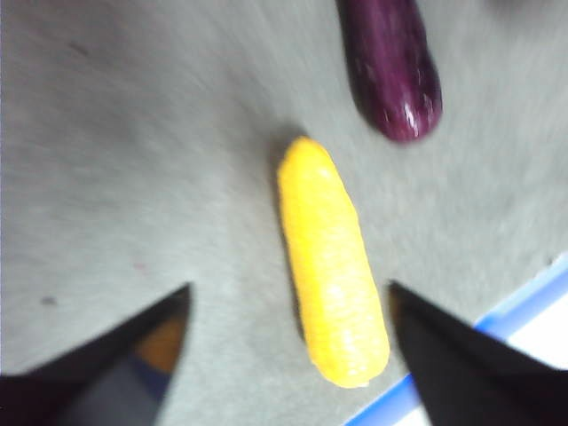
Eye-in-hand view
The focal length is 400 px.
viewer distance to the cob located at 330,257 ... 205 mm
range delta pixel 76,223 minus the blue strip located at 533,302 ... -96 mm
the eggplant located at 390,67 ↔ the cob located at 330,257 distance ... 109 mm
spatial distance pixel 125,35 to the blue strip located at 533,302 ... 315 mm
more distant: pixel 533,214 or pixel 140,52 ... pixel 533,214
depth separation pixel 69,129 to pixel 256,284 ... 31 mm
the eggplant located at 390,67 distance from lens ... 221 mm
